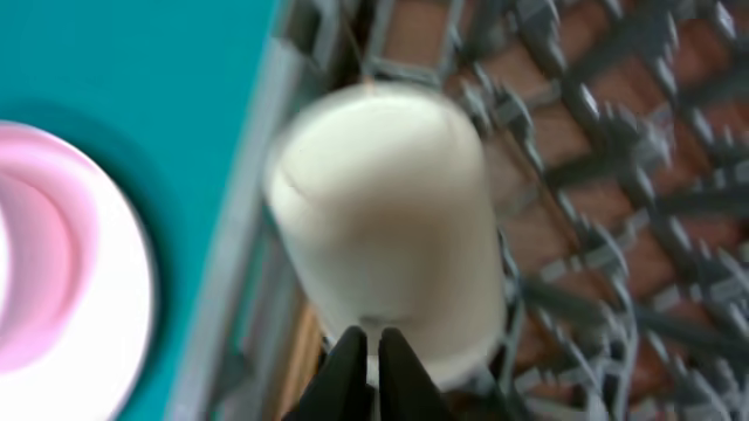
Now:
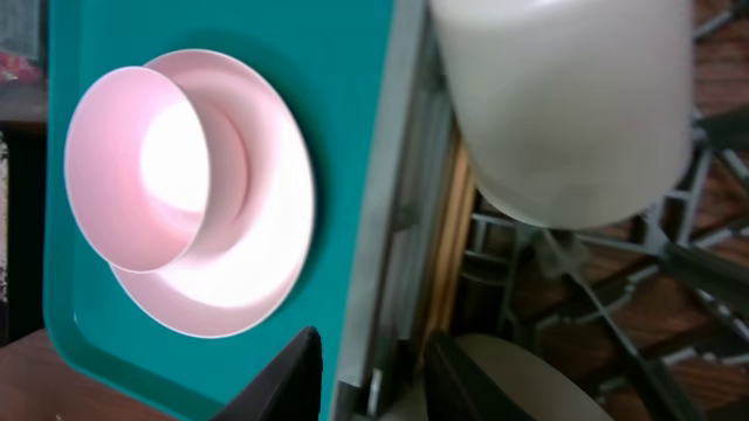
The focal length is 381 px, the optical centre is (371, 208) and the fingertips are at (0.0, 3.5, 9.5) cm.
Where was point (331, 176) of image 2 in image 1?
[178, 280]
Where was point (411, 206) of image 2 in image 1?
[247, 354]
